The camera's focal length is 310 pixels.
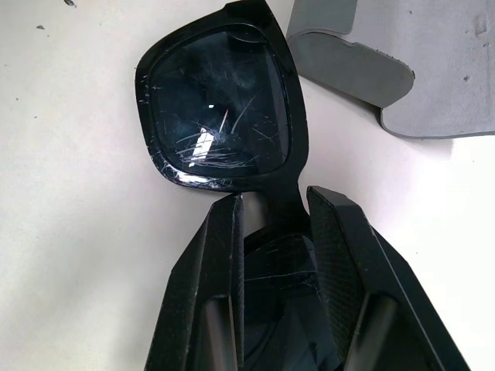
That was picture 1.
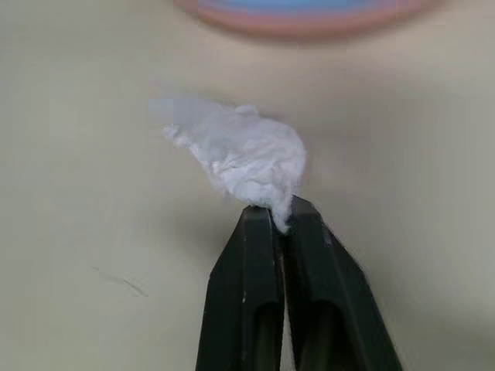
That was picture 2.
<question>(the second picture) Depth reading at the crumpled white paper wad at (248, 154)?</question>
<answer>94 millimeters</answer>
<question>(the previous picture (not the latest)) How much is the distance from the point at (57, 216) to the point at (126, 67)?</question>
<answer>53 millimeters</answer>
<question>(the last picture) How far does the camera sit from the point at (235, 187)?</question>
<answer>90 millimeters</answer>
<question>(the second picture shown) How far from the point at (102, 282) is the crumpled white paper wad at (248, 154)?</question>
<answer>76 millimeters</answer>
